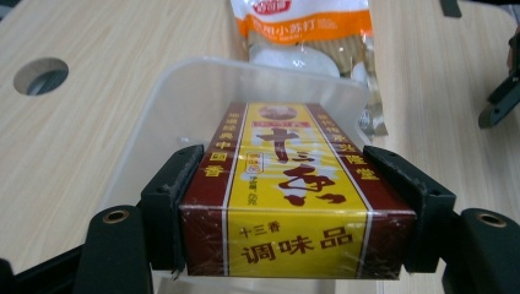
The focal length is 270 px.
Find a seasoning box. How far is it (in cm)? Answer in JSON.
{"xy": [294, 212], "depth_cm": 6.8}
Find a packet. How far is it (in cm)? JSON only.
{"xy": [308, 36], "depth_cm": 28.1}
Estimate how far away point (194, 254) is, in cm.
7.2
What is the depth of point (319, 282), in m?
0.193
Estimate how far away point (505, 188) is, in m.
0.236
